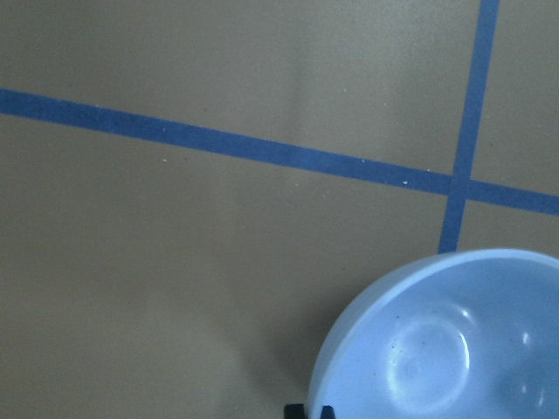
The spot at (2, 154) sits 7 inches from the camera.
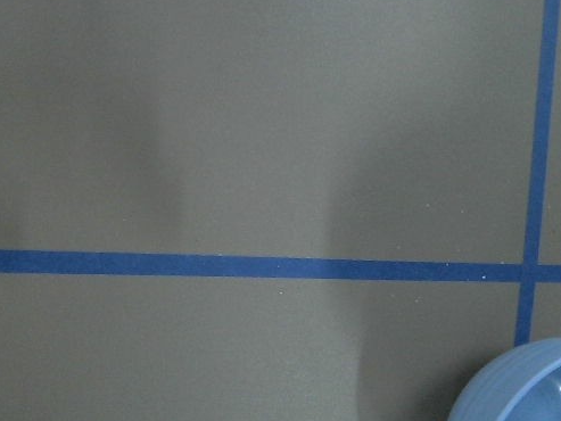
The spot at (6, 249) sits 9 inches from the camera.
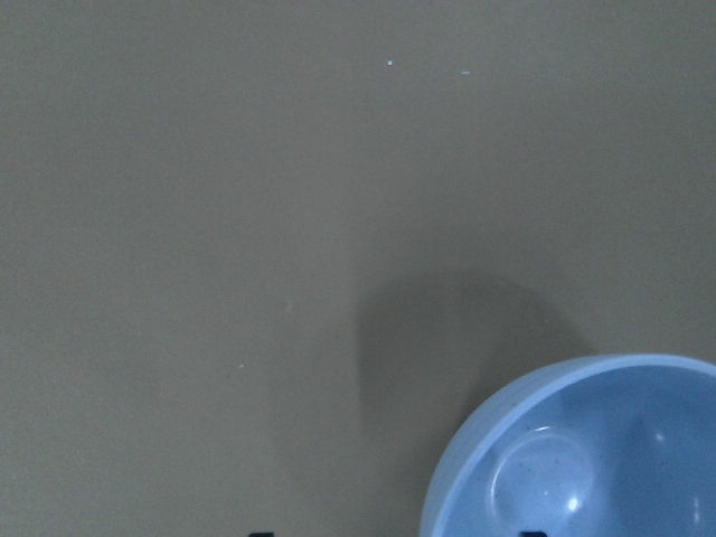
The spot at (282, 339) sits 8 inches from the camera.
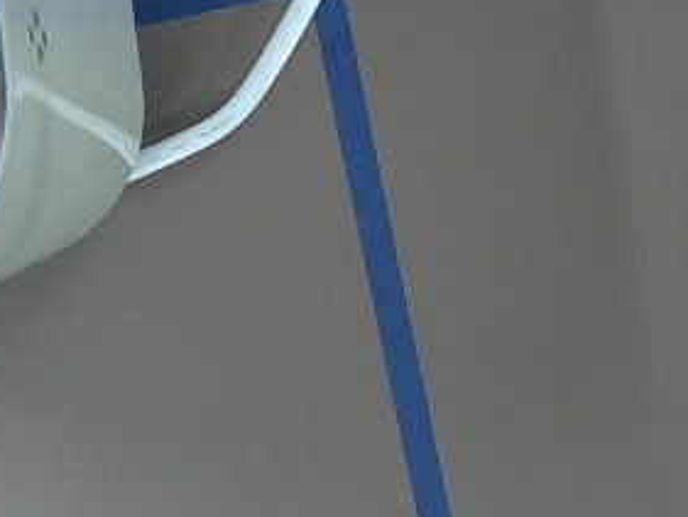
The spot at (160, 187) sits 13 inches from the camera.
